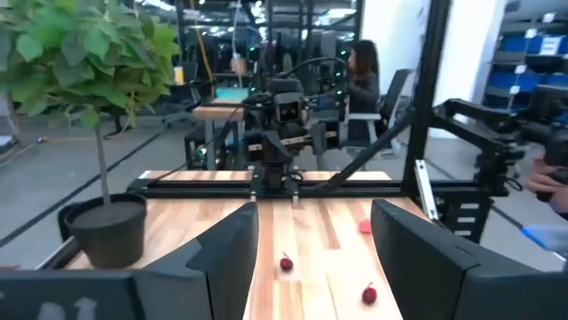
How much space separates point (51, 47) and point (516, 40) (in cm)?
604.3

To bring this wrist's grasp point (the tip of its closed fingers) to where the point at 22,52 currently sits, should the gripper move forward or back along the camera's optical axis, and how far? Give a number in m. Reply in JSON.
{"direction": "forward", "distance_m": 0.190}

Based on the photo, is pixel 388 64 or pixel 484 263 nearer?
pixel 484 263

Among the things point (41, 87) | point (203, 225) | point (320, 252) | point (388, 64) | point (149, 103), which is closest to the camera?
point (41, 87)

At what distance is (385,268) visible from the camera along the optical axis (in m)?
0.093

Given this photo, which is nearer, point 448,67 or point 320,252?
point 320,252

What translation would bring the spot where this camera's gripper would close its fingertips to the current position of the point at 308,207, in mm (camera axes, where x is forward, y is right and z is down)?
(617, 44, 93)

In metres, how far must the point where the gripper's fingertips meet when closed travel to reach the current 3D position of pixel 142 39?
0.384

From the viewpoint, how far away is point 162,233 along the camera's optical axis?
0.604 metres

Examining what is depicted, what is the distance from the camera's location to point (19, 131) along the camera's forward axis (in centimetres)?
367.4

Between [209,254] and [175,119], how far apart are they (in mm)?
5018

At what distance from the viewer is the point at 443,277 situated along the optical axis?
0.211ft

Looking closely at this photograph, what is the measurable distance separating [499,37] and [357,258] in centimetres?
580.8

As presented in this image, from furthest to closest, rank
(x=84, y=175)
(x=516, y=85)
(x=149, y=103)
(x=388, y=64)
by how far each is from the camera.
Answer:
(x=516, y=85) > (x=388, y=64) > (x=84, y=175) > (x=149, y=103)

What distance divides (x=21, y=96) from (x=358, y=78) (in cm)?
236.5

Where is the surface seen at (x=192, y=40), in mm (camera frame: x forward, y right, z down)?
(4115, -1364, -1761)

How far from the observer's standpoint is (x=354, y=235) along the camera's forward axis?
62.1 cm

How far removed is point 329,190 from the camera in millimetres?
787

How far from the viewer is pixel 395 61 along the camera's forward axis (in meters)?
4.147

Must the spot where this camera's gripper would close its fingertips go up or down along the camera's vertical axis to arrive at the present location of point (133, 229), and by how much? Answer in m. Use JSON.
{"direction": "down", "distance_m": 0.094}

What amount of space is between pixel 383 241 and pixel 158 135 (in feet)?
14.778

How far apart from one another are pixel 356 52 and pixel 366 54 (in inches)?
3.55

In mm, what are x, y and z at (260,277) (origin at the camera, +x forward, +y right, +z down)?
(491, -45, 196)

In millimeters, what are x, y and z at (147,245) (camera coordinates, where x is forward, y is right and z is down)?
(563, -274, 163)

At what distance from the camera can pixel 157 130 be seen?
4.367 meters

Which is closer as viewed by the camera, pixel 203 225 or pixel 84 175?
pixel 203 225

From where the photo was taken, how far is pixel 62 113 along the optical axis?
0.395 m
